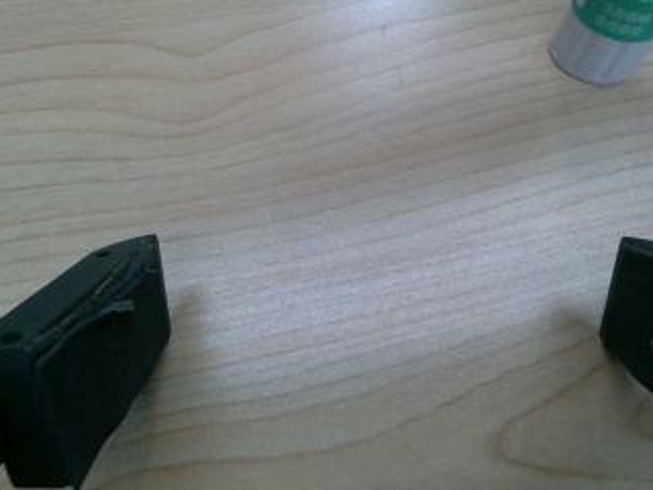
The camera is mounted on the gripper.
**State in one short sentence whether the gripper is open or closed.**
The gripper is open.

**Estimate the distance that separates the point near (615, 35) and the surface at (482, 107). Reply in plain English.**
I get 3.5 centimetres.

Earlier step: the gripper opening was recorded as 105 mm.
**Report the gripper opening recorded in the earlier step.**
The recorded gripper opening was 105 mm.

**Which object has the greater depth, the surface at (494, 307) or the surface at (201, 127)? Reply in plain English.**
The surface at (201, 127), I'd say.

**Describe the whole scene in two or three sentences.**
A light wooden surface with visible grain fills most of the view. Two dark gripper fingers reach in from the left and right edges, with nothing held between them. Part of a small cylindrical object with a green label and a silvery-grey end is visible in the top right corner.

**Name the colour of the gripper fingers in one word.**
Black

**I'd like to know which is nearer the camera: the surface at (482, 107) or the surface at (570, 282). Reply in plain English.**
Should be the surface at (570, 282).

